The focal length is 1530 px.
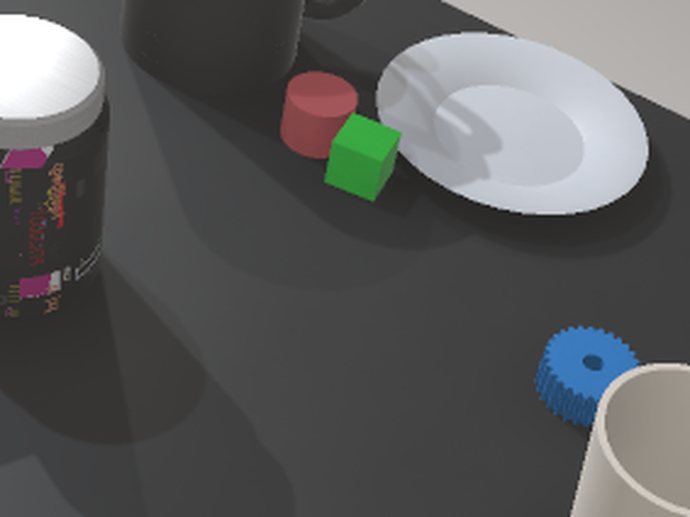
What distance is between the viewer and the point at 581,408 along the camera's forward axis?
25.44 inches

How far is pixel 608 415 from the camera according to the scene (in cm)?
54.0

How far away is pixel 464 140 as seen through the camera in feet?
2.539

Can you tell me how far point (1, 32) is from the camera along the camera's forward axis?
2.004ft

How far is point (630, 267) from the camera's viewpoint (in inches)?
28.81
